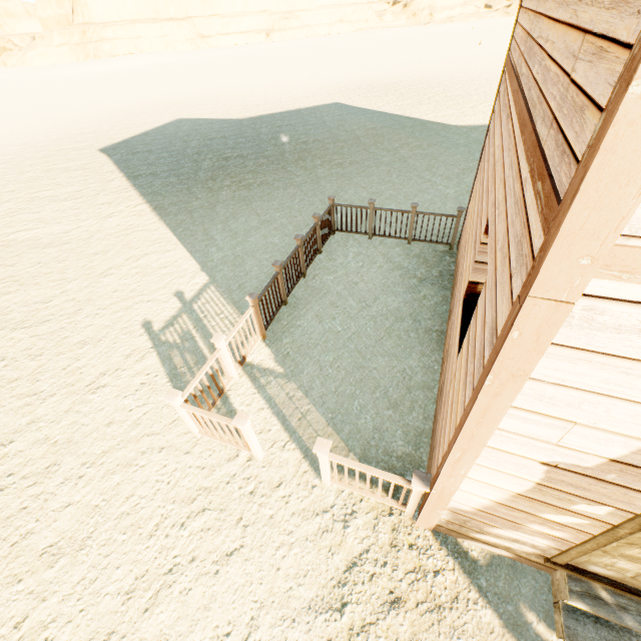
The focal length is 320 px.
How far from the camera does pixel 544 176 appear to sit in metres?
1.53

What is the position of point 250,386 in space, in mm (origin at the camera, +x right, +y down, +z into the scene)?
(-1143, 1077, 5262)

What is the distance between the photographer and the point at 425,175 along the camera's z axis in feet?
36.6

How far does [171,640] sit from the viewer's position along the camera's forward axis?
3145 millimetres

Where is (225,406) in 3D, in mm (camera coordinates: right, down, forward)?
(-1482, 1341, 5020)

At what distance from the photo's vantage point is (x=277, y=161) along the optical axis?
43.6 ft

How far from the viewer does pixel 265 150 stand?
14500mm

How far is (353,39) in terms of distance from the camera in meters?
63.5

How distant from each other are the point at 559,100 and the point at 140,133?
22.6 meters

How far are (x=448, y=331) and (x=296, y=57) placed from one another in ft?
179

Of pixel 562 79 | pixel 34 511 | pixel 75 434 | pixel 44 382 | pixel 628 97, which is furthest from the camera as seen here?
pixel 44 382

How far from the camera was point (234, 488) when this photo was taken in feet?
13.5

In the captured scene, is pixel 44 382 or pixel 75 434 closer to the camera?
pixel 75 434

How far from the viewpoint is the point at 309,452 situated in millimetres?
4402

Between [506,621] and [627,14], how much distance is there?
4.47m

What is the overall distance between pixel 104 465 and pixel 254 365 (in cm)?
250

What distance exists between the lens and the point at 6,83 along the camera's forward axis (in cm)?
4578

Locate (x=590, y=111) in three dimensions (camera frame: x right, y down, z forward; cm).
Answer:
(100, -78, 119)

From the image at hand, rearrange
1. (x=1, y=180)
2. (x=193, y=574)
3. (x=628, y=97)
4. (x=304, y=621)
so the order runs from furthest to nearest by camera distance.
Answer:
(x=1, y=180)
(x=193, y=574)
(x=304, y=621)
(x=628, y=97)

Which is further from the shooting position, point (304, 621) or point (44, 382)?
point (44, 382)

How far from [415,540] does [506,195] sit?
3.65 m

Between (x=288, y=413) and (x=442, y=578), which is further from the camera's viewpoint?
(x=288, y=413)

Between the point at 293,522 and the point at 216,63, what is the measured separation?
60068 mm
